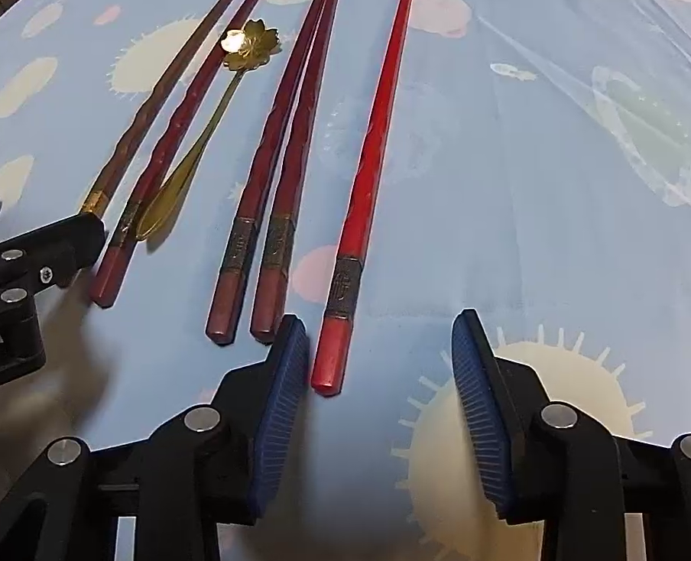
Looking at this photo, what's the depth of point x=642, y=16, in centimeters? 18.2 cm
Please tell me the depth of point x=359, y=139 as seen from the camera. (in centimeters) 16.3 cm
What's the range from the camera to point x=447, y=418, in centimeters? 11.5 cm
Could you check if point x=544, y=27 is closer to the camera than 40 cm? yes
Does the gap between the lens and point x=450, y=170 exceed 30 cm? no
